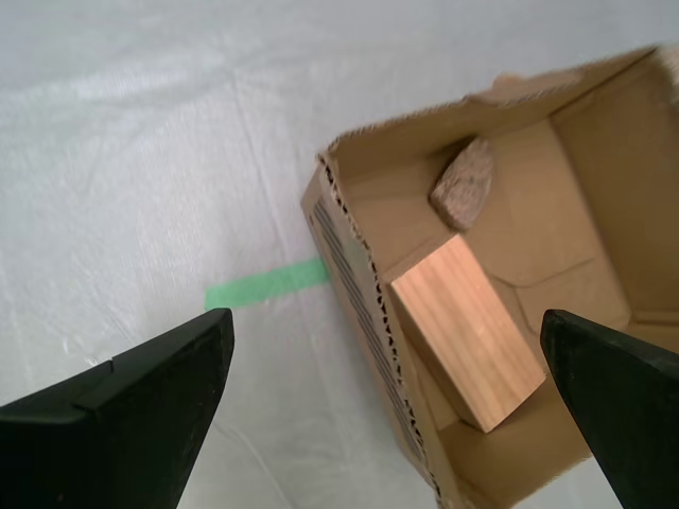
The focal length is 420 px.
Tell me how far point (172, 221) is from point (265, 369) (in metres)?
0.119

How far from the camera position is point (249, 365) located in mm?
280

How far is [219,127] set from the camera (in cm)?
29.1

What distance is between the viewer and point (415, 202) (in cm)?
31.3

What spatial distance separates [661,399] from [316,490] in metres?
0.262

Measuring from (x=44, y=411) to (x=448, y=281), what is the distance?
0.239 meters

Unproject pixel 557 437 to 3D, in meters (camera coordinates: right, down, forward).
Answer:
(0.121, 0.103, 0.238)

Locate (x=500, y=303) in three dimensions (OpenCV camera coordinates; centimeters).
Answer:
(10.2, 3.0, 27.8)

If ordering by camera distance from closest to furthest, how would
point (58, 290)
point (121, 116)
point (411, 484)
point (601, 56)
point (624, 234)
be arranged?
point (58, 290)
point (121, 116)
point (411, 484)
point (624, 234)
point (601, 56)

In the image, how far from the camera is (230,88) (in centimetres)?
29.5

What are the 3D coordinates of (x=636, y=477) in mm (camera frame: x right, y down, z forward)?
(53, 40, 76)

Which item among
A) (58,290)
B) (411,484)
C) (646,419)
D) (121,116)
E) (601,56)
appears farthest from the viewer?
(601,56)

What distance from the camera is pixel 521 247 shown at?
32.9 cm

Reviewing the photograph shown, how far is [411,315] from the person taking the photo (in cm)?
26.3

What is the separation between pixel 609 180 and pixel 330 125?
22.0cm

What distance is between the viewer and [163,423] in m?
0.074

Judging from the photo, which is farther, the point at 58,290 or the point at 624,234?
the point at 624,234

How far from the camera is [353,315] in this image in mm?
265

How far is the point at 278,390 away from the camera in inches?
11.13

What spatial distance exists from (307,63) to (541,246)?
0.233m

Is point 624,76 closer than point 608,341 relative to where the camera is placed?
No

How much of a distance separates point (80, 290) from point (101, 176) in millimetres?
75

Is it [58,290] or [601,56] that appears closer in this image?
[58,290]
